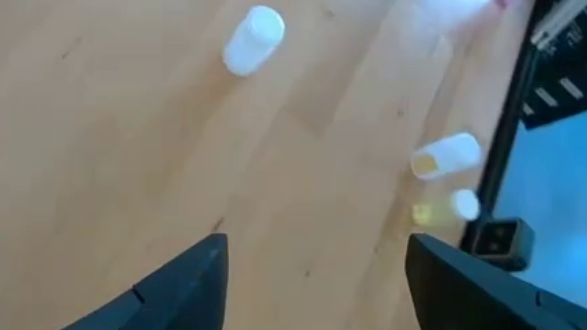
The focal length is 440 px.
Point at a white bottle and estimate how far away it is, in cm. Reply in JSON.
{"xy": [254, 40], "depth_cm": 33.5}
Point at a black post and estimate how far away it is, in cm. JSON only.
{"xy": [516, 109], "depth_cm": 54.3}
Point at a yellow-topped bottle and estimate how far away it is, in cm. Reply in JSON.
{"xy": [444, 156], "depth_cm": 41.0}
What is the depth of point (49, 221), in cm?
29.9
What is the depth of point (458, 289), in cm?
7.8
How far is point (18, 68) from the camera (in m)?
0.309
